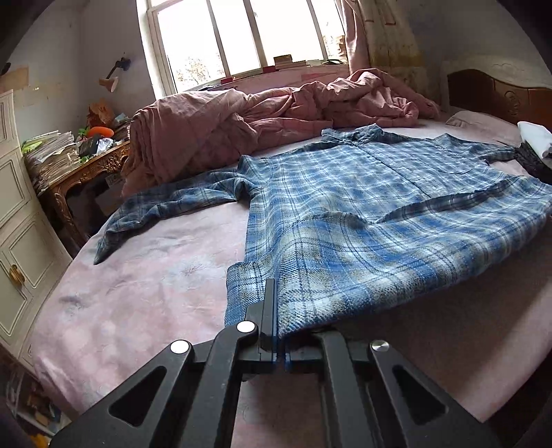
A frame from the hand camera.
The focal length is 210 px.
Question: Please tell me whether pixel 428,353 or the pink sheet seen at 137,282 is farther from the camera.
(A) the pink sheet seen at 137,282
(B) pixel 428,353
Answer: A

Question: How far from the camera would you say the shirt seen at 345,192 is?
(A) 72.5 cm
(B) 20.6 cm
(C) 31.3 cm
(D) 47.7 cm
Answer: C

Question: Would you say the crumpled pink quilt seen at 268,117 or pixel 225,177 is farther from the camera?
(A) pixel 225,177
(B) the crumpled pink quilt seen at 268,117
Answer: B

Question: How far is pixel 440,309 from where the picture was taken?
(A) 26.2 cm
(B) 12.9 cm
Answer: B

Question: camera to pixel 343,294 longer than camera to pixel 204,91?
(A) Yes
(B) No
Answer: B

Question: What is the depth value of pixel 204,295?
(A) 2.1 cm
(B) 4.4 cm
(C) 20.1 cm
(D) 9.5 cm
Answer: C

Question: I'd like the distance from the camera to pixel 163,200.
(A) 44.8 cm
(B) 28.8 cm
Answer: A

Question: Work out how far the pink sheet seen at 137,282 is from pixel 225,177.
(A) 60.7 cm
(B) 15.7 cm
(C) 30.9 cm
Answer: C

